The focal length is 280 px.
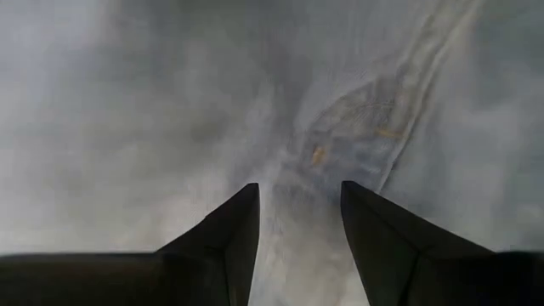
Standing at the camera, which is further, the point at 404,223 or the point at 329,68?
the point at 329,68

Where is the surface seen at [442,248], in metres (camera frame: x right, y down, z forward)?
(0.036, 0.020, 0.058)

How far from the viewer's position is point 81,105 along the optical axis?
108 millimetres

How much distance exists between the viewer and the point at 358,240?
0.291ft

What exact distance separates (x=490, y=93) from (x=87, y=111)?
0.152 m

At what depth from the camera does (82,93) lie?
106 mm

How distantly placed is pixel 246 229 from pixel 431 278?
0.046m

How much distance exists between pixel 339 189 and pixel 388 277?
0.174 feet

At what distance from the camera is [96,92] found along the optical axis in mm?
106

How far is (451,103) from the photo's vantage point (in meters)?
0.100

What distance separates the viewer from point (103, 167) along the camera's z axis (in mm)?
118

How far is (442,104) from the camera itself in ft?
0.330

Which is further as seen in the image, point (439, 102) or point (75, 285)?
point (439, 102)

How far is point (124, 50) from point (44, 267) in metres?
0.087

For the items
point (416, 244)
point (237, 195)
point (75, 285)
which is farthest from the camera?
point (237, 195)

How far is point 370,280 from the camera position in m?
0.081

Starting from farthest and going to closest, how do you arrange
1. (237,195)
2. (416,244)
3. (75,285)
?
(237,195) → (416,244) → (75,285)

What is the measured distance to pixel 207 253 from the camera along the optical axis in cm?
5.8

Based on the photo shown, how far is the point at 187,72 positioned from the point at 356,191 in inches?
2.91

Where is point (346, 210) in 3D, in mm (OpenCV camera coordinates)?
(27, 20, 98)

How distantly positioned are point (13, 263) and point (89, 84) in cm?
8.8

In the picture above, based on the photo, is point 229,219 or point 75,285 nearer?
point 75,285

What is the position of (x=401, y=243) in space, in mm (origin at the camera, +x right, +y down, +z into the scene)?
(30, 21, 64)
